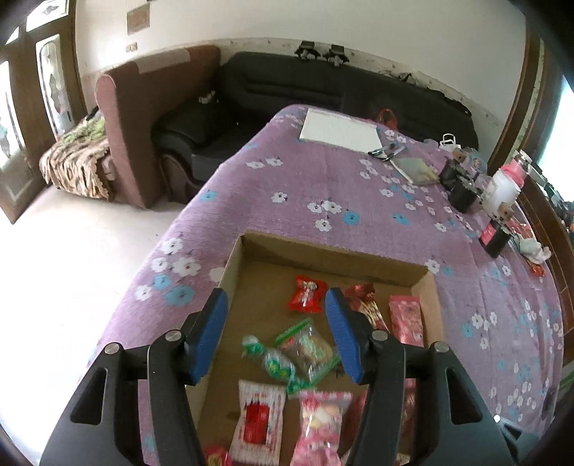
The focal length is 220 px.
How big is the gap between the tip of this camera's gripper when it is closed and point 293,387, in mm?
84

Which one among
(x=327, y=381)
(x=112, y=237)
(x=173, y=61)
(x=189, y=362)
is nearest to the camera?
(x=189, y=362)

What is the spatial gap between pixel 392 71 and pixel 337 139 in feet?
4.222

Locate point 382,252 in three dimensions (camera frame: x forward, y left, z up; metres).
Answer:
(0.247, -0.130, -0.021)

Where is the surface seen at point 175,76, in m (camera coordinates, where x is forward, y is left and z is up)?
(0.923, 0.571, 0.899)

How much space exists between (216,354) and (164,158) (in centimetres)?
123.2

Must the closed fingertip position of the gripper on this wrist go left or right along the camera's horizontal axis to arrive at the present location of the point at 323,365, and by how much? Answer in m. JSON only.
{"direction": "right", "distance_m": 0.037}

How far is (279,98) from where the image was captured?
1.182 meters

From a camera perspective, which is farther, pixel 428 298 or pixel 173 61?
pixel 173 61

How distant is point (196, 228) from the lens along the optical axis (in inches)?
9.33

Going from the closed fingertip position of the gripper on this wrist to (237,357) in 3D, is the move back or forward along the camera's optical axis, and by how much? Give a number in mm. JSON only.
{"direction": "forward", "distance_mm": 30}

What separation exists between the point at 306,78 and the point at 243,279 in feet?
4.454

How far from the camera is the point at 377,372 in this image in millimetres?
54

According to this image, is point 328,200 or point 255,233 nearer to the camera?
point 255,233

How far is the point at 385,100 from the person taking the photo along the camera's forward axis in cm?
105.7

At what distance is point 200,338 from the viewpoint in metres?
0.073

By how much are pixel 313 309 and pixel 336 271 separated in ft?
0.159

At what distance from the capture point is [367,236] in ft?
0.857

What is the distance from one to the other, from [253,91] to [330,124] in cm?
100.4

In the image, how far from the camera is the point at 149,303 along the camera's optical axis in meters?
0.176

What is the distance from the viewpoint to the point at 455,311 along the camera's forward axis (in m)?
0.197

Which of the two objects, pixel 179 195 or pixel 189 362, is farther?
pixel 179 195

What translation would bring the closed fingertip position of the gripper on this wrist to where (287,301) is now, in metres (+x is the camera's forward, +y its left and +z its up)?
(0.068, -0.010, -0.026)

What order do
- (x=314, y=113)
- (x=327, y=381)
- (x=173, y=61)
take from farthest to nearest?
(x=173, y=61) → (x=314, y=113) → (x=327, y=381)

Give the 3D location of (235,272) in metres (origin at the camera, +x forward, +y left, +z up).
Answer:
(0.193, 0.036, -0.033)

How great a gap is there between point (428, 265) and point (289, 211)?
7.84 inches

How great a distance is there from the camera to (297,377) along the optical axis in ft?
0.471
